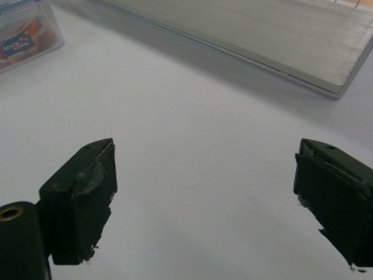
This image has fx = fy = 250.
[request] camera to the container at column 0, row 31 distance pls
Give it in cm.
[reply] Its depth is about 26.9 cm.
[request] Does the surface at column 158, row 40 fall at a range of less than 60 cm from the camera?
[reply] Yes.
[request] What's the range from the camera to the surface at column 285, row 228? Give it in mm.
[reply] The depth is 183 mm.
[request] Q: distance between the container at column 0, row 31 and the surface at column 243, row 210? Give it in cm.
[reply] That's roughly 30.7 cm.
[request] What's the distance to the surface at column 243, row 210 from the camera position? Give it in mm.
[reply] About 192 mm.
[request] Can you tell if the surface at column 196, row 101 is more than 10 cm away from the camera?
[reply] Yes.
